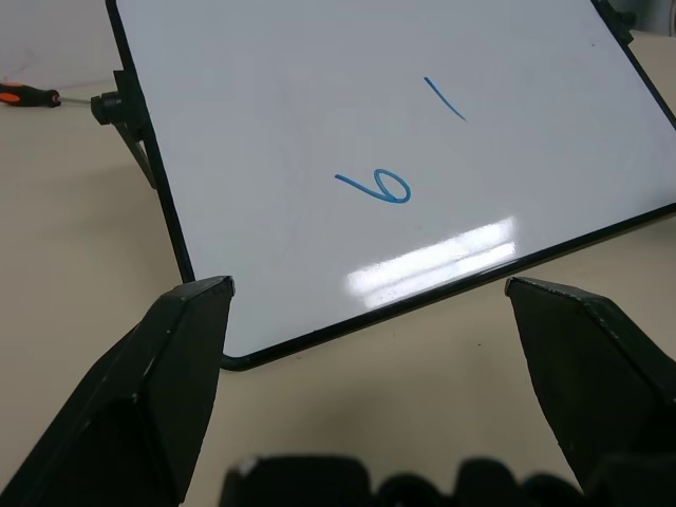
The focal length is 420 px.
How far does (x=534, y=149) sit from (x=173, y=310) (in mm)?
197

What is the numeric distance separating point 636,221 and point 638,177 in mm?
27

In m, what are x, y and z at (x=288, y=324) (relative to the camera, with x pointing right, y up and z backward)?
(-0.018, -0.027, -0.161)

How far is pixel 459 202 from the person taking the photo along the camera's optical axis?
19.0cm

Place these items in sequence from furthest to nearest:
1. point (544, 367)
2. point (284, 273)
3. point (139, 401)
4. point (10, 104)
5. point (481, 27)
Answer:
1. point (10, 104)
2. point (481, 27)
3. point (284, 273)
4. point (544, 367)
5. point (139, 401)

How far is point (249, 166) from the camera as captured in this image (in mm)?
181

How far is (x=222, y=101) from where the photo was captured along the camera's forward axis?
189 millimetres

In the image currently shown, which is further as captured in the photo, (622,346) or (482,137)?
(482,137)

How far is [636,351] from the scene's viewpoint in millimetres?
64

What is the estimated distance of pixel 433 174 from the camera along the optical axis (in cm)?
19.2

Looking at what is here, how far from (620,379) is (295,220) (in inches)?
5.22

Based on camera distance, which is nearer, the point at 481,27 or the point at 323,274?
the point at 323,274

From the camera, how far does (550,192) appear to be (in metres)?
0.199

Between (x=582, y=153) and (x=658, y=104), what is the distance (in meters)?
0.071

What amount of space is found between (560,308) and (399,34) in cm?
18.9

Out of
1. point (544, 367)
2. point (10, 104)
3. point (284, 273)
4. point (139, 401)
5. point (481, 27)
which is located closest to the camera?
point (139, 401)

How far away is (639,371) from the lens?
61mm

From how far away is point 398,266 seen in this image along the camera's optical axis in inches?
6.88

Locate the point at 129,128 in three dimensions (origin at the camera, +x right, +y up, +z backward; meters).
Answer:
(-0.092, 0.057, -0.182)

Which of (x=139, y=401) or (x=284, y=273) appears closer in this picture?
(x=139, y=401)

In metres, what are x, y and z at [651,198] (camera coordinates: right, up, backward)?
(0.161, 0.030, -0.206)

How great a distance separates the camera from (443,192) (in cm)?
19.0

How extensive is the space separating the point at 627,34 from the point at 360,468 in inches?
12.33
